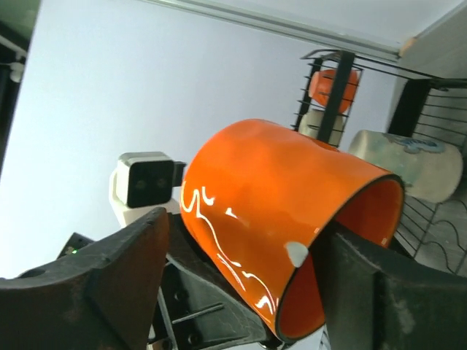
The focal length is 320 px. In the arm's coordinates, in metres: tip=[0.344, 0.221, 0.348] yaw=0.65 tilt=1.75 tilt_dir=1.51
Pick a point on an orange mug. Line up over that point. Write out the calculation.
Orange mug: at (272, 184)
Going straight down, the gripper lands at: (237, 217)
Error right in the image ≈ 0.022 m
Error up in the image ≈ -0.019 m, ignoring height (the point only appears above the landing spot because of the viewpoint)
Image right, in the arm's axes = (cos(yaw), sin(yaw)) = (cos(0.65), sin(0.65)) = (0.796, 0.605)
Image up, in the arm's axes = (-sin(yaw), cos(yaw)) = (-0.605, 0.796)
Move = error right × image right + error up × image up = 0.022 × (0.796, 0.605) + (-0.019) × (-0.605, 0.796) = (0.029, -0.002) m
Target = tip + move = (0.344, 0.221) + (0.029, -0.002) = (0.373, 0.219) m
Length of the move = √(0.029² + (-0.002)²) = 0.029 m
Lined up before the move (within 0.02 m)? 0.029 ≥ 0.02, so no
